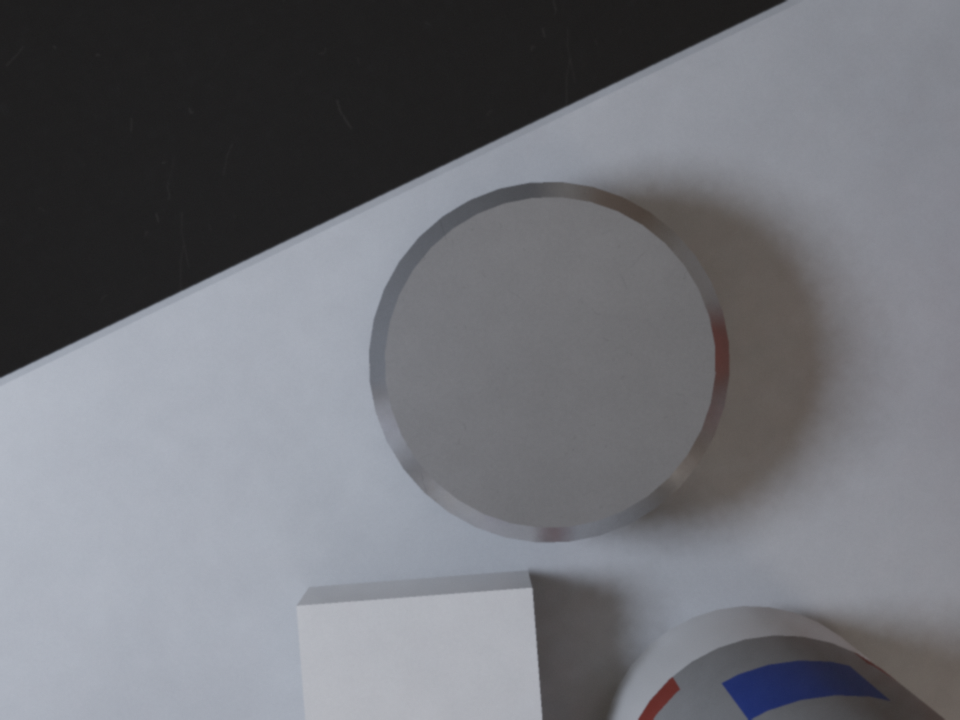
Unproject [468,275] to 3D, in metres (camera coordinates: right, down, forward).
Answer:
(-0.003, -0.020, 0.358)

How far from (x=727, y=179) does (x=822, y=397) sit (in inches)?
2.39

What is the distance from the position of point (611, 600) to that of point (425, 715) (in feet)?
0.19

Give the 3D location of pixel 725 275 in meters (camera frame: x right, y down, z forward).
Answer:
(0.063, -0.022, 0.393)

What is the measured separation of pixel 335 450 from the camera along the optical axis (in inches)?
15.48

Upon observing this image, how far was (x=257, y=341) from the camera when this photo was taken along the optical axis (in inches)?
15.47

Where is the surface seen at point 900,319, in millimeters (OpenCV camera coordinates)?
(107, -10, 394)

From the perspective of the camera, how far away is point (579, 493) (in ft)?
1.18

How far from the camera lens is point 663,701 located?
34.4 centimetres

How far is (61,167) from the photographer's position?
1.31m

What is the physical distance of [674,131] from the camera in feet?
1.29

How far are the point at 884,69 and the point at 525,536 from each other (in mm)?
151

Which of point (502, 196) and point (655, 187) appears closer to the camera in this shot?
point (502, 196)

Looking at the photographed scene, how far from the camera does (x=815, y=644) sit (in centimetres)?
34.6

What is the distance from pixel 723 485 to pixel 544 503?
5.9 cm

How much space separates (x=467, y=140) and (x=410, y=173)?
0.06m

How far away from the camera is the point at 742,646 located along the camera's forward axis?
34.8cm

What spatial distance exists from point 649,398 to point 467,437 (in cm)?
4.3

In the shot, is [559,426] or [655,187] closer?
[559,426]

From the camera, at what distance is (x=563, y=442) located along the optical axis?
35.8cm

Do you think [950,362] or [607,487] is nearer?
[607,487]
